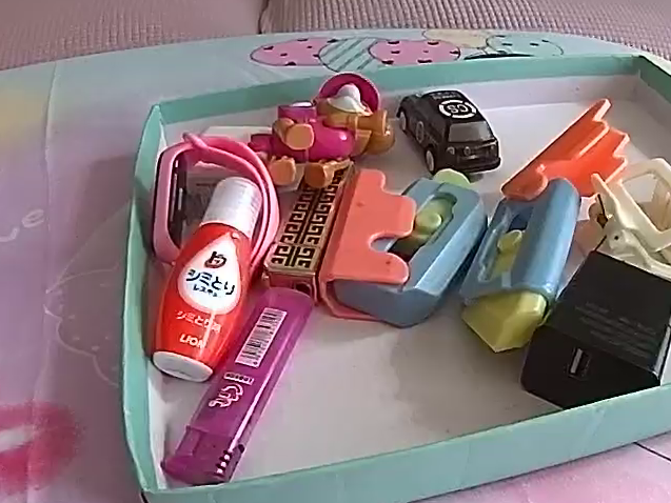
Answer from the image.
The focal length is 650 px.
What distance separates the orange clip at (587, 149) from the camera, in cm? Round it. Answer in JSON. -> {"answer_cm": 24}
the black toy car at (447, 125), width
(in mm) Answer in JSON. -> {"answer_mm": 33}
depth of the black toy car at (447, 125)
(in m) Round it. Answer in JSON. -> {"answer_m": 0.28}
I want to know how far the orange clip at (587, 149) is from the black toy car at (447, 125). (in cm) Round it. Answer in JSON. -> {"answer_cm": 7}
